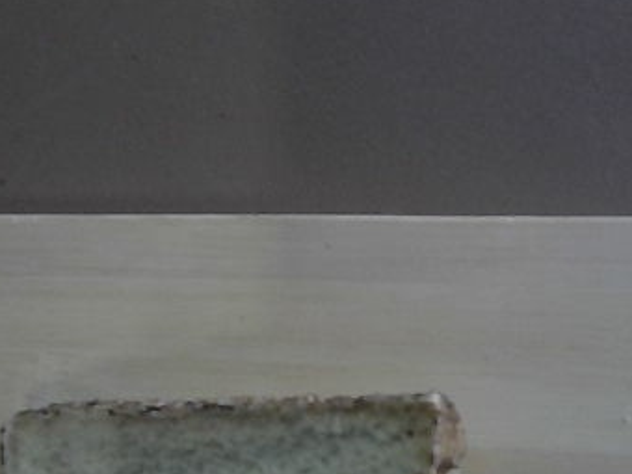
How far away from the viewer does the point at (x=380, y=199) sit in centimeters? Estimated at 22.4 centimeters.
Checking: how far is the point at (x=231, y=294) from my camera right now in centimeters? Maybe 21.4 centimeters.
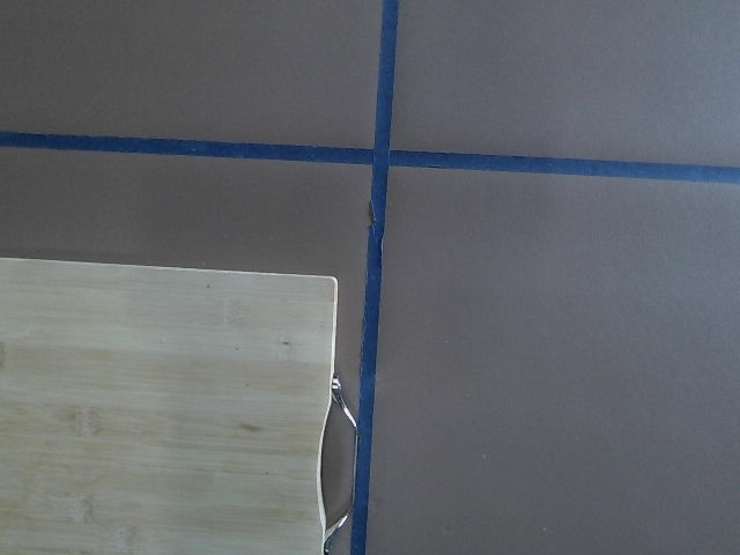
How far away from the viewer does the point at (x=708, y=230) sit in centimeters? Estimated at 34.9 centimeters.
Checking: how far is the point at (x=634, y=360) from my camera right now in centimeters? Maybe 35.2 centimeters.
